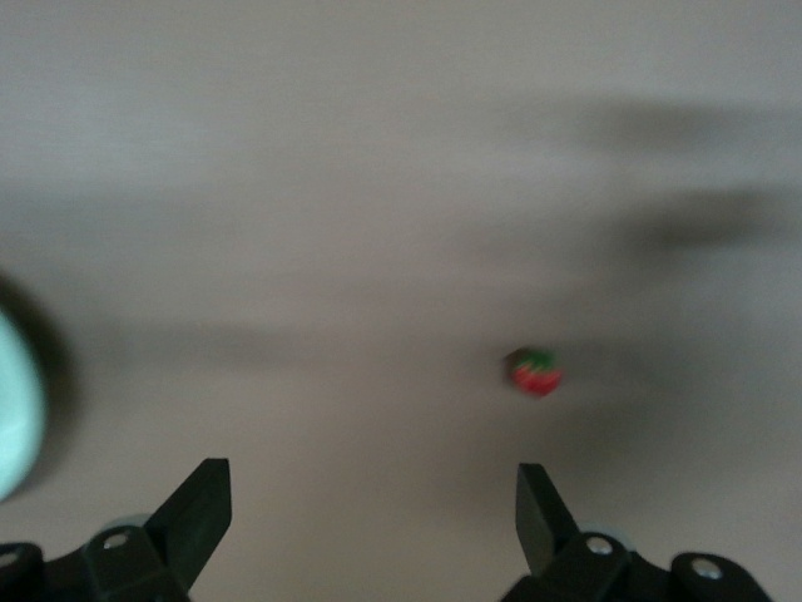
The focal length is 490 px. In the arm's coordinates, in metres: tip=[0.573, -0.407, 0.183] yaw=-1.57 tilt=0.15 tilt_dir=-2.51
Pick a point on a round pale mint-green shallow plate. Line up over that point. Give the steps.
Round pale mint-green shallow plate: at (23, 410)
Spot straight below the gripper: (367, 340)
Error right in the picture ≈ -0.236 m
Error up in the picture ≈ -0.038 m
Picture right, in the arm's axes = (cos(yaw), sin(yaw)) = (cos(-1.57), sin(-1.57)) = (0.001, -1.000)
Picture up, in the arm's axes = (-sin(yaw), cos(yaw)) = (1.000, 0.001)
Move = error right · picture right + error up · picture up = -0.236 · (0.001, -1.000) + (-0.038) · (1.000, 0.001) = (-0.038, 0.236) m
New position = tip + move = (0.573, -0.407) + (-0.038, 0.236) = (0.535, -0.171) m
Length of the move = √((-0.038)² + 0.236²) = 0.239 m
Lined up to begin with (within 0.02 m)? 0.239 ≥ 0.02, so no
